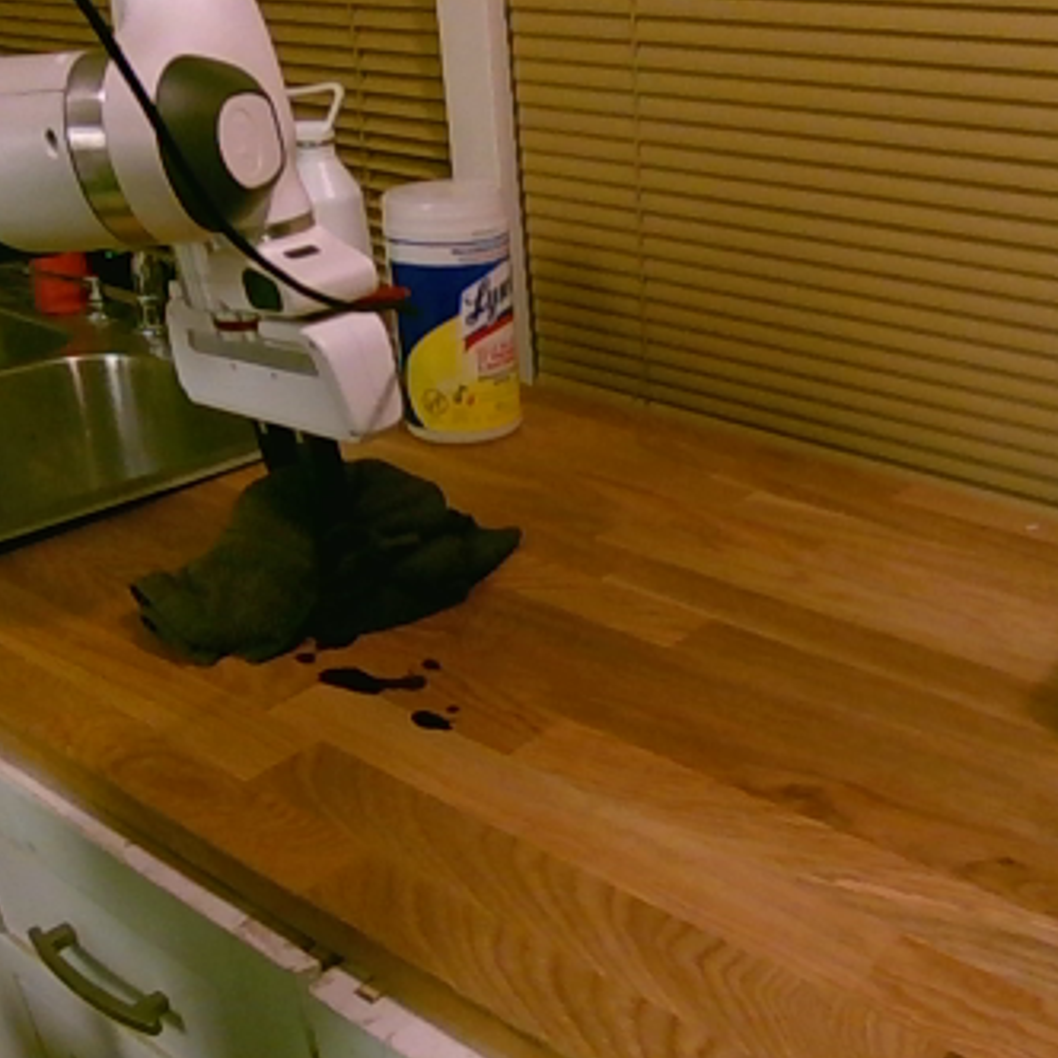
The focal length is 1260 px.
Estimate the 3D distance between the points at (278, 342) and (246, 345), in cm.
3.8
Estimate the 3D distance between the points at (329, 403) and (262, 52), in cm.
19.2
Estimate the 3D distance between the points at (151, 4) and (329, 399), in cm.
21.6
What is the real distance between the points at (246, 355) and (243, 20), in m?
0.190
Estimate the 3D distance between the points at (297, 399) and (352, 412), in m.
0.055
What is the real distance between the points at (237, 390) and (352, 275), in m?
0.136
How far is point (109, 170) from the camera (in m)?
0.616
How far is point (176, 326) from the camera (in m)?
0.823
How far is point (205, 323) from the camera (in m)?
0.799
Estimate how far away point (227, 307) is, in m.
0.735
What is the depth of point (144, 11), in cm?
64.4
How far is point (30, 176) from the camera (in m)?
0.620
